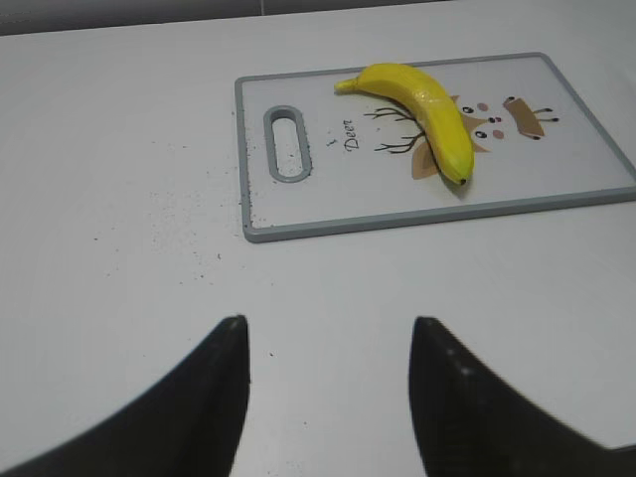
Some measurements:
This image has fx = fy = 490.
How far is pixel 494,111 from pixel 480,141 in mm? A rough figure will do. Number only.
49

What distance separates pixel 480,141 from the camera in mm? A rough figure will do. Number only.
471

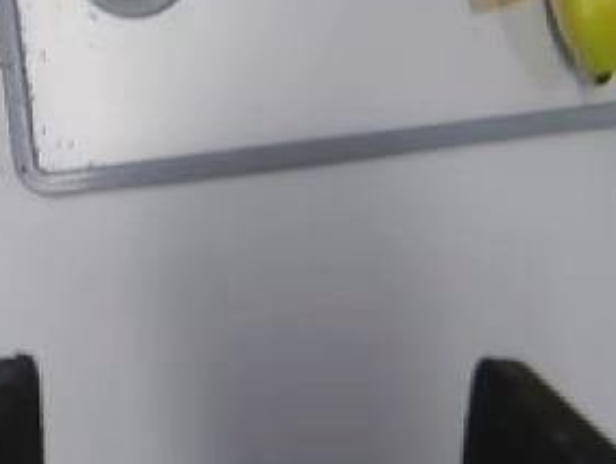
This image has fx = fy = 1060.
How far is pixel 168,445 from pixel 599,327 in mm? A rough figure will do. Number only.
151

What distance separates pixel 599,327 from the camera in mm? A rough figure will do. Number only.
373

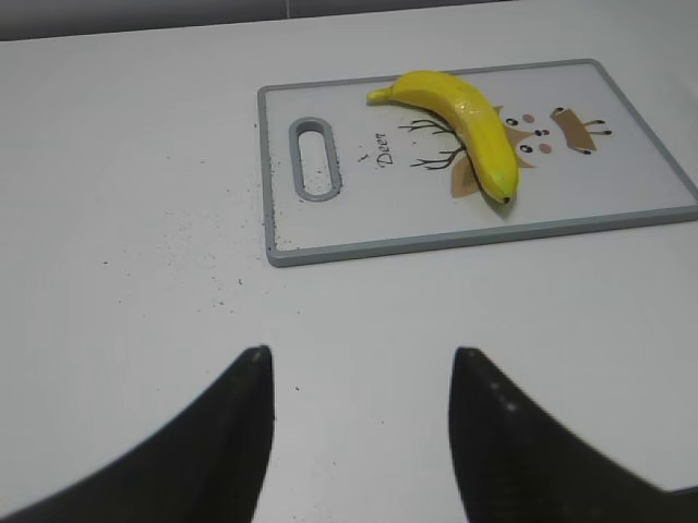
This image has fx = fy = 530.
How far is pixel 341,343 from pixel 596,141 in mm? A rough figure will do. Number only.
298

What distance separates pixel 681,347 from the camera in mm? A rough figure will do. Number only.
359

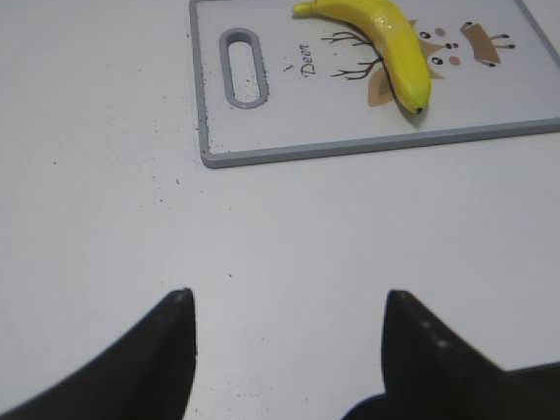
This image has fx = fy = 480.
How far is pixel 97,402 from pixel 60,370 in mm? A rough figure will do. Number only.
294

What distance separates pixel 468,184 from the camera in mm? A rough figure will do. Number only.
399

